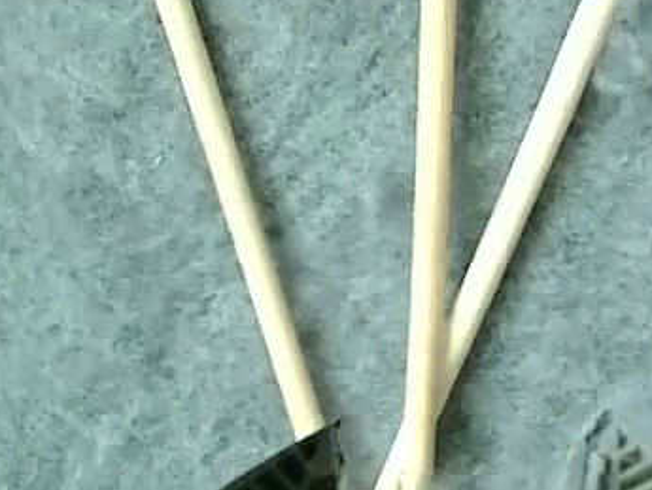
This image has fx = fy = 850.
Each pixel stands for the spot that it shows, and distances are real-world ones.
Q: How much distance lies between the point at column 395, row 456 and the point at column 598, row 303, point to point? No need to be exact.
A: 5 cm
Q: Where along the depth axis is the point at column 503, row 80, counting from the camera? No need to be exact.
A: 14 cm
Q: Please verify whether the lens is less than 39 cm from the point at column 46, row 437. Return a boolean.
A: True
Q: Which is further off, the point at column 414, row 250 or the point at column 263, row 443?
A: The point at column 263, row 443
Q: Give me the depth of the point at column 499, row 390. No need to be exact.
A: 15 cm
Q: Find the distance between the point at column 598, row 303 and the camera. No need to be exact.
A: 14 cm
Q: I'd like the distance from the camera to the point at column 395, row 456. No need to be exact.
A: 16 cm
